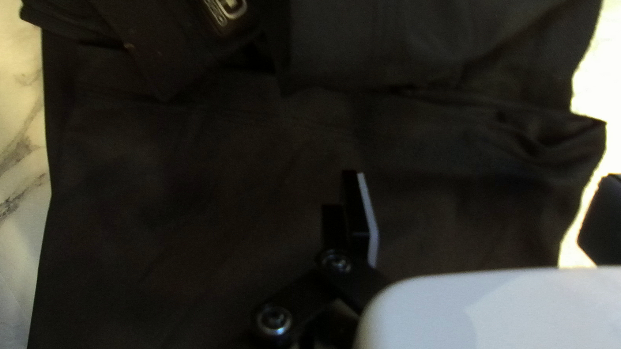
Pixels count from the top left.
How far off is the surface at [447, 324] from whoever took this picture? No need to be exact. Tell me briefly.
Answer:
Maybe 7 centimetres.
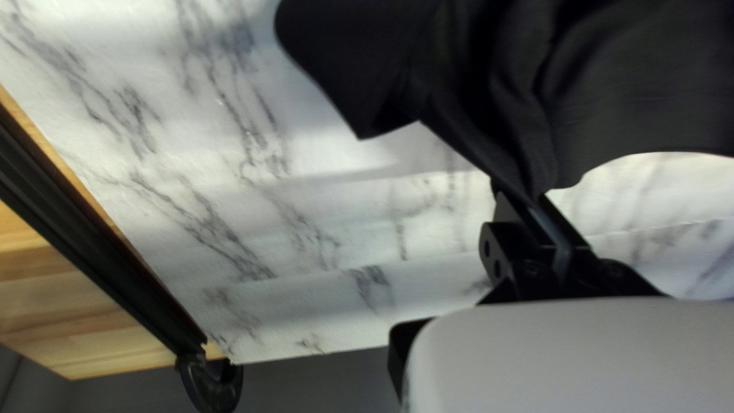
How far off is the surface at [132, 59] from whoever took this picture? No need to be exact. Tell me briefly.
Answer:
Maybe 16 centimetres.
